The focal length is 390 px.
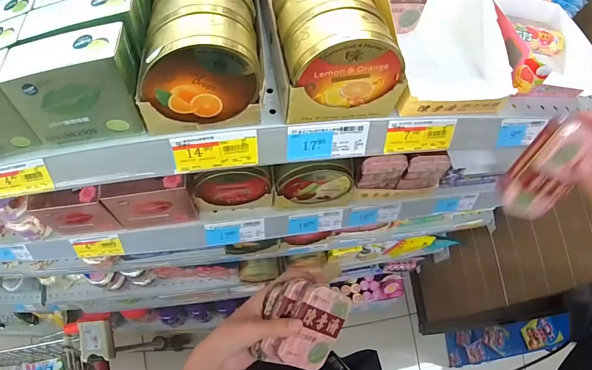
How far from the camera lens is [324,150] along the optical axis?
0.380m

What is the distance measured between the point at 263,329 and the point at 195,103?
0.787 ft

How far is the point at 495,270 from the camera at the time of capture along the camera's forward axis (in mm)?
1058

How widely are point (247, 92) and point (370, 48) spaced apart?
10.4cm

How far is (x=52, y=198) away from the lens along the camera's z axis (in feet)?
1.311

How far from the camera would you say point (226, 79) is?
0.960ft

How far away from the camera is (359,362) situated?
589 mm

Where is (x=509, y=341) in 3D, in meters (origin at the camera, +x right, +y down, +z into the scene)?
(0.750, 0.545, 1.124)

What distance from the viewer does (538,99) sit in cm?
39.4

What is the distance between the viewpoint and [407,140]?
15.29 inches

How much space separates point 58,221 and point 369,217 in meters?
0.446

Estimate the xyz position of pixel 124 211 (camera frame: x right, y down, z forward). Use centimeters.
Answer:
(-21.4, 3.1, 44.7)

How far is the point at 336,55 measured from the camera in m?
0.281

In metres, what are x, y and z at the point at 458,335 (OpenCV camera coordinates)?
(0.707, 0.656, 1.482)

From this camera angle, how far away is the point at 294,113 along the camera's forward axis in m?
0.330

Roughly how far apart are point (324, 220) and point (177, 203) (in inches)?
8.34

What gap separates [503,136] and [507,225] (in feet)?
2.424
